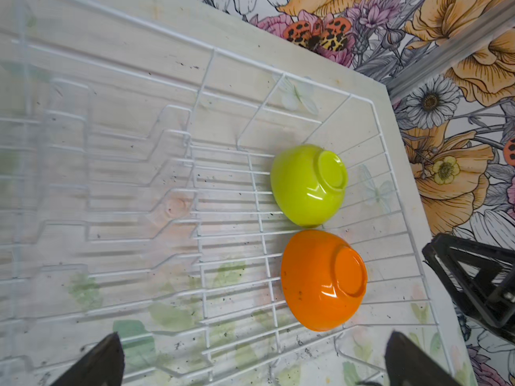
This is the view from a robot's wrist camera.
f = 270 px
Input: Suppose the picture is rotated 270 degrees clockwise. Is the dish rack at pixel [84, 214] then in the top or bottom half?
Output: bottom
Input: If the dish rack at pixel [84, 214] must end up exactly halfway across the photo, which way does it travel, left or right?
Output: right
